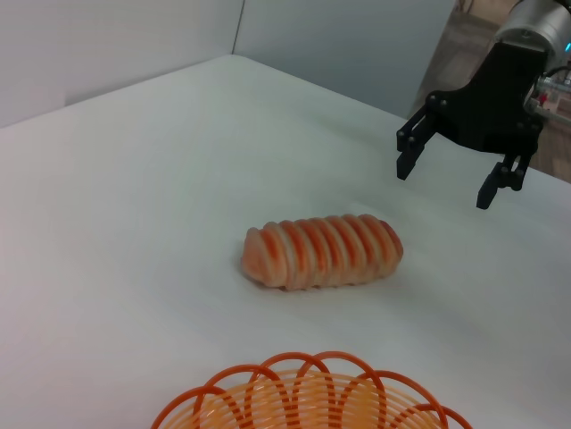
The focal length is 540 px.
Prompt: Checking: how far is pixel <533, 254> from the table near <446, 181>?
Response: 0.140 meters

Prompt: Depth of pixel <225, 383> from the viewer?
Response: 0.312 meters

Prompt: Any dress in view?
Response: no

